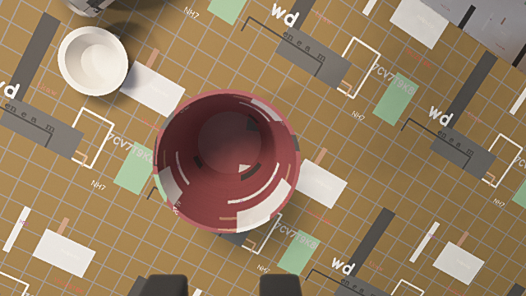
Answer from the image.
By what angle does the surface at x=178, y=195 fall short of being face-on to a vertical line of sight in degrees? 81
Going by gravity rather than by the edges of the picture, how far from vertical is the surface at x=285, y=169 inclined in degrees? 10
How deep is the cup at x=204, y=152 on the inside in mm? 82
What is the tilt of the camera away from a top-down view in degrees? 11
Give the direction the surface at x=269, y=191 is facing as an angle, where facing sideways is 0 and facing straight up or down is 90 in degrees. 10
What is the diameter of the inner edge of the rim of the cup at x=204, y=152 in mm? 87
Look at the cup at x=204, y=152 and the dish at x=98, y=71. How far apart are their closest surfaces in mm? 64
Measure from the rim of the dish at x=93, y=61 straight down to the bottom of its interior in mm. 12
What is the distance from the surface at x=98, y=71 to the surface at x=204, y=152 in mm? 108
